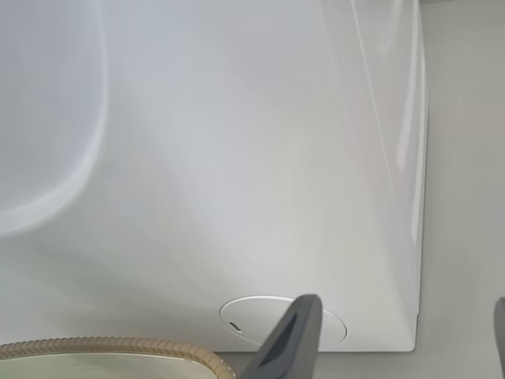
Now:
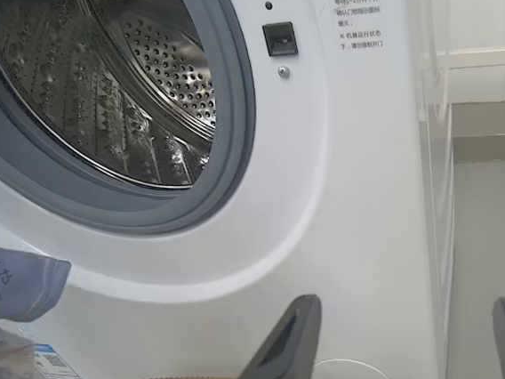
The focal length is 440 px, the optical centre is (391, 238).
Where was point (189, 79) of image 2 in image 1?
out of view
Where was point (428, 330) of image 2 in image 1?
[378, 253]
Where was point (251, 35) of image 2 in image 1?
out of view
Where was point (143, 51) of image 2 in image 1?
out of view
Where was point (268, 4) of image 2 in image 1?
out of view
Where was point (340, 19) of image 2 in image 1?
out of view
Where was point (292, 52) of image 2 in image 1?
out of view
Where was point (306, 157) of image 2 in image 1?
out of view
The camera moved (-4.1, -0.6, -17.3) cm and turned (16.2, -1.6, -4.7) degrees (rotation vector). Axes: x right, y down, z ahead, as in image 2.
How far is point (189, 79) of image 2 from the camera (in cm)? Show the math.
Same point in image 1: out of view, so can't triangulate
Estimated depth ≈ 65.9 cm
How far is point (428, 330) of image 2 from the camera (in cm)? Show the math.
Same point in image 1: (378, 253)
Lens distortion: small
Corrected for the turn = (378, 253) rotated by (-16.2, 1.6, 4.7) degrees = (383, 381)
Shift in y = 381 - 330 = 51 px
Pixels from centre = 381 - 238 = 143 px
Depth = (focal length * move down - pixels from centre * move ahead) / shift = (440 * (-0.6) - 143 * (-17.3)) / 51 = (-264 - (-2473.9)) / 51 = 2209.9 / 51 = 43.3 cm
